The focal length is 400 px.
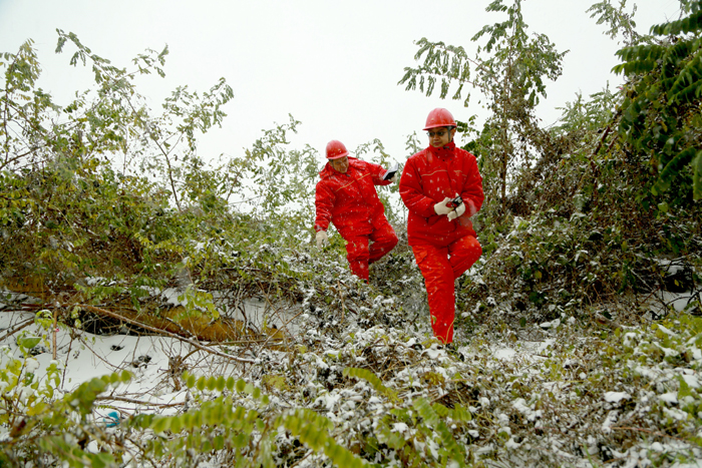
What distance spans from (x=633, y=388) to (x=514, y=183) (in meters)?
3.77

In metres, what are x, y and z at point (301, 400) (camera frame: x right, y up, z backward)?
(-0.27, -0.91, -2.16)

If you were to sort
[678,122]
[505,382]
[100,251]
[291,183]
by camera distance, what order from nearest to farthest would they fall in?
[505,382], [678,122], [100,251], [291,183]

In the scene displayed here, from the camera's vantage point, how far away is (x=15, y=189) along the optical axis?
333 cm

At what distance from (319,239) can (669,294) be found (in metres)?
3.59

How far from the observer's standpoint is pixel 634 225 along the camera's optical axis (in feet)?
12.2

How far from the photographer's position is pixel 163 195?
4.57 metres

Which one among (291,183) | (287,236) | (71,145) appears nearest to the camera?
(71,145)

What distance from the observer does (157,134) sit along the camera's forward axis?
509cm

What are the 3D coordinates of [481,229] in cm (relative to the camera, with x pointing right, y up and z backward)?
(179, 5, -540)

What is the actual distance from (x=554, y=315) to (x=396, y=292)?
69.4 inches

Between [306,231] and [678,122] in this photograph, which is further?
[306,231]

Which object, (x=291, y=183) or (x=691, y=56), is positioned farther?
(x=291, y=183)

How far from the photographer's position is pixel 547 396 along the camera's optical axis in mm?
2072

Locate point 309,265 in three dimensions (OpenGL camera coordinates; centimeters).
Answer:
(-39, -29, -368)

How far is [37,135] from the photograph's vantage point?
3533 mm

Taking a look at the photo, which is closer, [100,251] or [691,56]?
[691,56]

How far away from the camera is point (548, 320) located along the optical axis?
13.1 feet

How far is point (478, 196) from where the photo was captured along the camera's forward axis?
395 cm

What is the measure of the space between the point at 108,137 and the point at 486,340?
4053mm

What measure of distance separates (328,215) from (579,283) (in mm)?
2767

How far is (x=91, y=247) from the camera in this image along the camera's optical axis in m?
4.18

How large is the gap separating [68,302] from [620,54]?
4449mm
